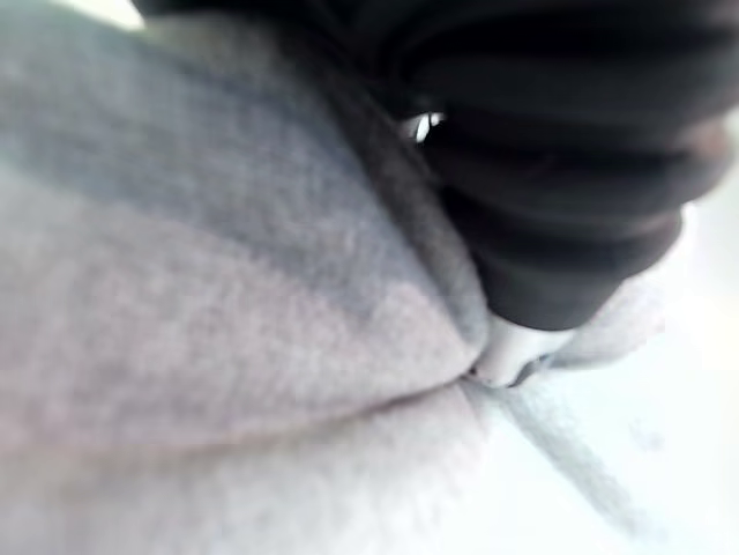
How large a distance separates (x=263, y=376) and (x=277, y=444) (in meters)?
0.01

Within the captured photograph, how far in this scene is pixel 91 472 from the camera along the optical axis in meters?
0.05

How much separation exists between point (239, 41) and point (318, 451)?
0.09 m

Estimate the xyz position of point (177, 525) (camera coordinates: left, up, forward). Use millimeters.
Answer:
(37, -44, 65)

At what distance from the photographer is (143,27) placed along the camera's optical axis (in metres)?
0.07

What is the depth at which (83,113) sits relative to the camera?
61 mm

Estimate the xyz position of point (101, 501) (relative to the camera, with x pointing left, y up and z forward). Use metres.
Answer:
(0.043, -0.033, 0.053)

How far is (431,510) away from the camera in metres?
0.08

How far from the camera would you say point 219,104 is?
69 mm

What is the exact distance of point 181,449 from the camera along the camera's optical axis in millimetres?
61

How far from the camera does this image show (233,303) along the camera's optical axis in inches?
2.48

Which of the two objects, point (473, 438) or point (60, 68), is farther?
point (473, 438)

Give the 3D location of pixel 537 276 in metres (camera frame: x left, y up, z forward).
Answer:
(-0.036, 0.003, 0.079)

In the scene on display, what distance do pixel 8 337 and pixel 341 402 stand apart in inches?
2.15

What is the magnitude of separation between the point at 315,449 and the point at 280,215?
4.6cm

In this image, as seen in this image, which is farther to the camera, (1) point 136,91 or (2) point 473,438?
(2) point 473,438

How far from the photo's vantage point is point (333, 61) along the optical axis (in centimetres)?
8.2

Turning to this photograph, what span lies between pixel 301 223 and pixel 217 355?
0.03 m

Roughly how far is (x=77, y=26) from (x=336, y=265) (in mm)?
64

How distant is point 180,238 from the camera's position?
62 mm
